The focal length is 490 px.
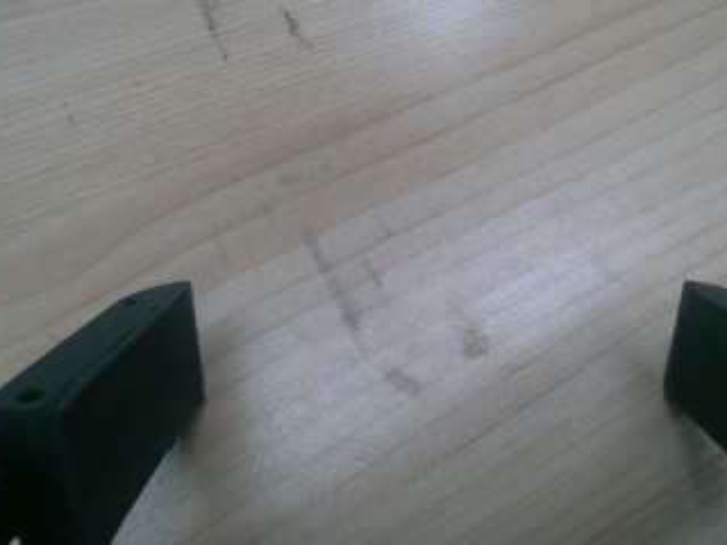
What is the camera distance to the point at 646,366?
0.104 meters

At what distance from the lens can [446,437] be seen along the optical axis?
0.329 ft

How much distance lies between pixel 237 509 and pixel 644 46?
15.6cm

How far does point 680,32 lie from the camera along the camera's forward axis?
0.137 metres

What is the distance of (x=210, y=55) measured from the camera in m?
0.139

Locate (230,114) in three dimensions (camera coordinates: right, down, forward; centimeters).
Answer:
(-3.5, -4.1, 13.1)

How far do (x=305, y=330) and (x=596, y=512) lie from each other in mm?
69

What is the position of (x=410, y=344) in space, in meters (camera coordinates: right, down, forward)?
(0.010, 0.015, 0.106)

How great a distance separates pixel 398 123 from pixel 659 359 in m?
0.083

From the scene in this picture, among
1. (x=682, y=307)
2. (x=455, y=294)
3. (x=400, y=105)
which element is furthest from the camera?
(x=400, y=105)

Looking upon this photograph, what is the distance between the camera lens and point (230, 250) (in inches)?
4.57

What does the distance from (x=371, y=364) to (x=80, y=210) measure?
8.0cm

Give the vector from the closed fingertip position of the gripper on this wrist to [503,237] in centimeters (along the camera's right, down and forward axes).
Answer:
(1.9, -1.6, 0.1)

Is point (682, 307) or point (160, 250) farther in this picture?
point (160, 250)

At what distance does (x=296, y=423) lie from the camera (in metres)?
0.101

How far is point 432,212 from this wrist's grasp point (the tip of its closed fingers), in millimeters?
23

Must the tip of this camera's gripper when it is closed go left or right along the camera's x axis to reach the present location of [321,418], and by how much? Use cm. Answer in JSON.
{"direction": "left", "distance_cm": 2.2}

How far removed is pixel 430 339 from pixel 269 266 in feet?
0.132

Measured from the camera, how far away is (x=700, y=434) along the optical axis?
9.9cm

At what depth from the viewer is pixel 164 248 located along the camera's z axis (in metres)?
0.117

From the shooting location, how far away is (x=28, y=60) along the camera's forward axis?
140 millimetres

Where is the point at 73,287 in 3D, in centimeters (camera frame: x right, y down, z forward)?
(-6.6, 0.3, 11.4)

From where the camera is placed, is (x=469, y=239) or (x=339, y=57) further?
(x=339, y=57)

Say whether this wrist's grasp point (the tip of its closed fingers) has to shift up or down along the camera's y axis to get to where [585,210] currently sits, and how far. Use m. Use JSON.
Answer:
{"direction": "up", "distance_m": 0.023}

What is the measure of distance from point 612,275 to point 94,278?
11.8 cm

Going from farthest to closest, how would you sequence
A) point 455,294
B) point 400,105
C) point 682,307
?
point 400,105, point 455,294, point 682,307
